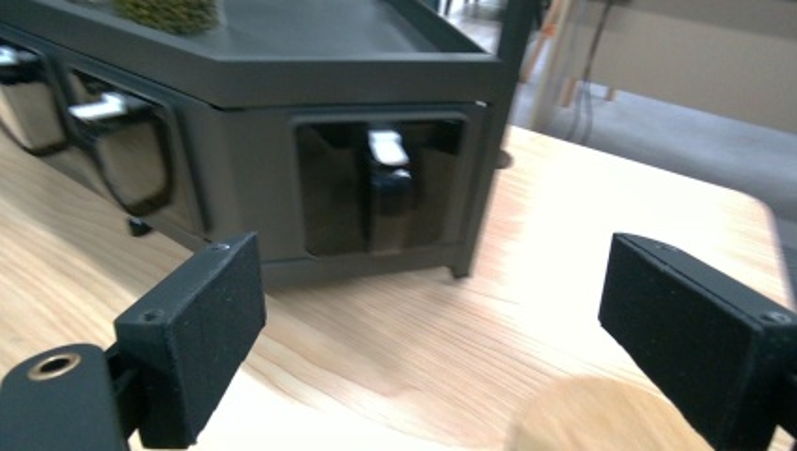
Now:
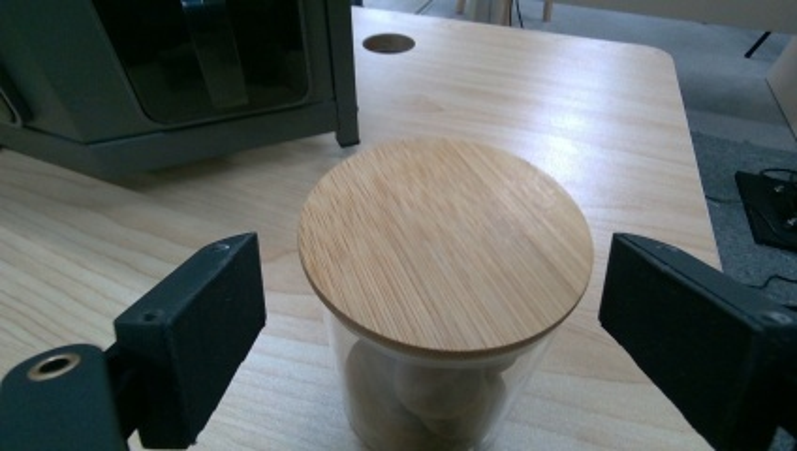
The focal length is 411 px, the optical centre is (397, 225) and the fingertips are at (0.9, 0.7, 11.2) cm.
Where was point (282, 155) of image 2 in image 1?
[401, 277]
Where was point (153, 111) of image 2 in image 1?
[313, 246]
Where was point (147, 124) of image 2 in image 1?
[304, 253]
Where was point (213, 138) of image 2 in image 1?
[353, 268]
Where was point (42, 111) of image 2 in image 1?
[219, 229]
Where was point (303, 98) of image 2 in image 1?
[435, 241]
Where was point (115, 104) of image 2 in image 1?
[284, 235]
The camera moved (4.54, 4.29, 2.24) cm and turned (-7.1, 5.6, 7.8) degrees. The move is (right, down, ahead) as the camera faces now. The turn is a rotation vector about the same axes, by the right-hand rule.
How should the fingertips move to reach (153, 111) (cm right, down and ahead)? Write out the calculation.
Match in image 1: (313, 246)
Lens distortion: small
Corrected for the turn = (313, 246) rotated by (7.1, -5.6, -7.8) degrees = (271, 209)
Parallax in x = 271 − 153 = 118 px
Pixels from centre = 271 − 397 = -126 px
Depth = (focal length × move right − pixels from centre × move ahead) ÷ parallax = (411 × 4.54 − (-126) × 2.24) ÷ 118 = (1865.94 − (-282.24)) ÷ 118 = 2148.18 ÷ 118 = 18.2 cm
Right of the camera ≈ -11.0 cm
Down from the camera ≈ -5.1 cm
Offset = (right, down, depth) − fingertips = (-11.0, -5.1, 18.2) − (0.9, 0.7, 11.2) = (-11.9, -5.8, 7.0) cm
If I closed now, would that point be between the fingertips? no
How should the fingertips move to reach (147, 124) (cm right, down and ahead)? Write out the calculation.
Match in image 1: (304, 253)
Lens distortion: small
Corrected for the turn = (304, 253) rotated by (7.1, -5.6, -7.8) degrees = (262, 218)
Parallax in x = 262 − 147 = 115 px
Pixels from centre = 262 − 397 = -135 px
Depth = (focal length × move right − pixels from centre × move ahead) ÷ parallax = (411 × 4.54 − (-135) × 2.24) ÷ 115 = (1865.94 − (-302.4)) ÷ 115 = 2168.34 ÷ 115 = 18.9 cm
Right of the camera = (x − centre x) × depth ÷ focal length = (147 − 397) × 18.9 ÷ 411 = -11.5 cm
Down from the camera = (y − centre y) × depth ÷ focal length = (124 − 225) × 18.9 ÷ 411 = -4.6 cm
Offset = (right, down, depth) − fingertips = (-11.5, -4.6, 18.9) − (0.9, 0.7, 11.2) = (-12.4, -5.3, 7.7) cm
If I closed now, would that point be between the fingertips? no
